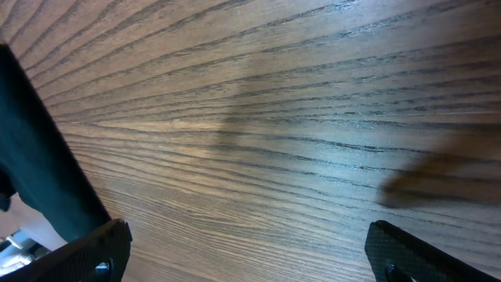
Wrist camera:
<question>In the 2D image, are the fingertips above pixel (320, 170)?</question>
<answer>No.</answer>
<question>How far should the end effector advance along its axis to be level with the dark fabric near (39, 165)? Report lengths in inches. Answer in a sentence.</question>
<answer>The forward offset of the dark fabric near (39, 165) from the gripper's fingertips along the gripper's axis is 5.0in.</answer>
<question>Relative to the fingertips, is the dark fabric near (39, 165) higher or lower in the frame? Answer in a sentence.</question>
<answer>The dark fabric near (39, 165) is higher in the frame.</answer>
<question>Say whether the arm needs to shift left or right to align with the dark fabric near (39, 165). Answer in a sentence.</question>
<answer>With respect to the fingers, the dark fabric near (39, 165) is located on the left.</answer>
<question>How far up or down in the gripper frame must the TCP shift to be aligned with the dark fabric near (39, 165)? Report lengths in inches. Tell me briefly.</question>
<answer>Go 1.8in down.</answer>
